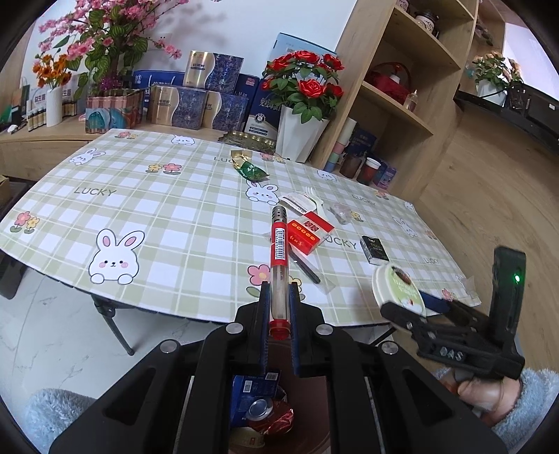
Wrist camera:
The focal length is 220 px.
Q1. Is point (x=201, y=395) located more distant from the camera compared to the table near (x=174, y=217)? Answer yes or no.
A1. No

